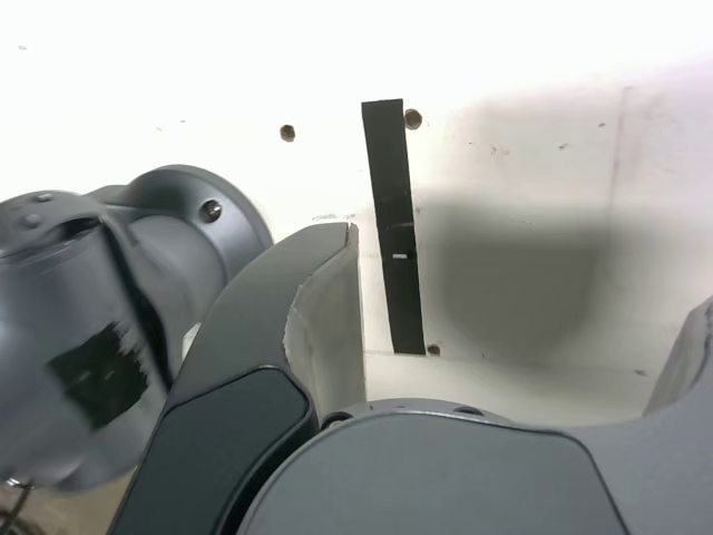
1. Compute the depth of the surface at (x=277, y=85) in camera coordinates. A rough figure will do.
Roughly 21 cm.
2. Compute the depth of the surface at (x=90, y=391) in camera coordinates. A rough figure will do.
Roughly 17 cm.
3. Compute the depth of the surface at (x=627, y=37) in camera coordinates. A rough figure will do.
Roughly 17 cm.
4. Compute the depth of the surface at (x=125, y=336) in camera coordinates. A rough figure will do.
Roughly 18 cm.
5. Compute the depth of the surface at (x=50, y=33) in camera coordinates. A rough figure will do.
Roughly 23 cm.
6. Compute the depth of the surface at (x=205, y=398) in camera coordinates. A rough figure will do.
Roughly 7 cm.
